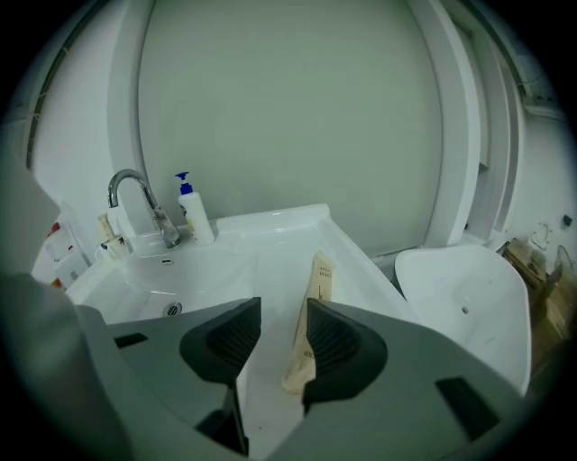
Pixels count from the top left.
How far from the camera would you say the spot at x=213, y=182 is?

48.4cm

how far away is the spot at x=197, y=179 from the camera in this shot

47.2cm

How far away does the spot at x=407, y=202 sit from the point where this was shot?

55.9cm

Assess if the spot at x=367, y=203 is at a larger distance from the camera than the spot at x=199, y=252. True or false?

true

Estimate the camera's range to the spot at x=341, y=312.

7.1cm

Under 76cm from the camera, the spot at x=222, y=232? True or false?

true

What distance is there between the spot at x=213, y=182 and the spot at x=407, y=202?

91.7cm

